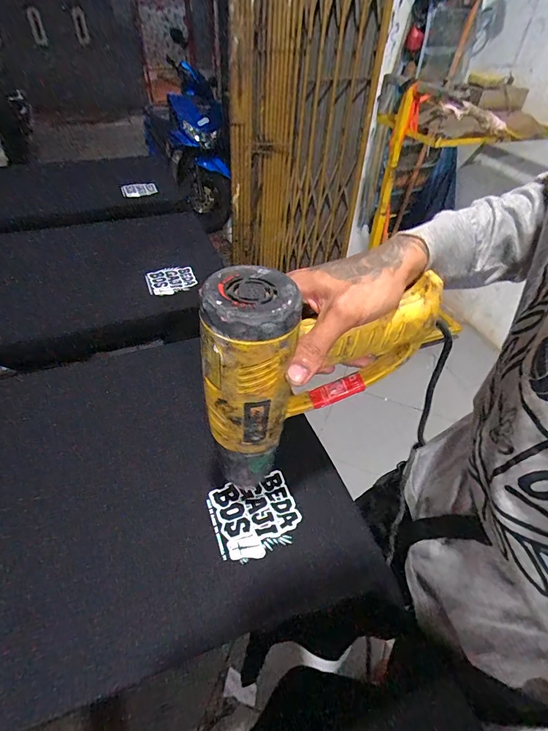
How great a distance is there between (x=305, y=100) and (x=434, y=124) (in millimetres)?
504

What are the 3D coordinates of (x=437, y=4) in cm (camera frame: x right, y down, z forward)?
(56.8, -125.4, 131.1)

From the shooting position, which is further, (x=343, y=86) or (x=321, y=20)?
(x=343, y=86)

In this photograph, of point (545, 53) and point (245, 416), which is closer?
point (245, 416)

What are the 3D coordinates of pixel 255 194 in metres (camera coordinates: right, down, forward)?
(-0.084, -0.763, 1.684)

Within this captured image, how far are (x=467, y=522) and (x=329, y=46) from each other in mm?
1655

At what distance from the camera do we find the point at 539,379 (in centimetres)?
24.7

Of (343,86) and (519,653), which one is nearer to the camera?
(519,653)

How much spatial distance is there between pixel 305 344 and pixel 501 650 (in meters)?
0.312

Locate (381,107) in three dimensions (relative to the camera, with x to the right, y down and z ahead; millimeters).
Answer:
(426, -1028, 1502)

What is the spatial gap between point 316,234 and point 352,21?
0.844 meters

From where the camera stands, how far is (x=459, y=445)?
424 millimetres

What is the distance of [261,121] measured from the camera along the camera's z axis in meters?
1.405

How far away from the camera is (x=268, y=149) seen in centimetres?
154.6

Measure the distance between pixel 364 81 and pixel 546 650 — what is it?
180.6 centimetres

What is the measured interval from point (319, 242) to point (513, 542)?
191.9 centimetres

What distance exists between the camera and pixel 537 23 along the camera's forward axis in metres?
1.311

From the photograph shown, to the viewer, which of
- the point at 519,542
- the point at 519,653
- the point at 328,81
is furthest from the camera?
the point at 328,81

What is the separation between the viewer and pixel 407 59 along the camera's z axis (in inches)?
58.47

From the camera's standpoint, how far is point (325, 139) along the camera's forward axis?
1.697 m

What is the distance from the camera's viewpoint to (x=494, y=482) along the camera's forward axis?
0.292 meters

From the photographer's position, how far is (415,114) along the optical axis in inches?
48.59

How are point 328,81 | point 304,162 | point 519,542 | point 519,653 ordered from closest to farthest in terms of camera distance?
point 519,542, point 519,653, point 328,81, point 304,162
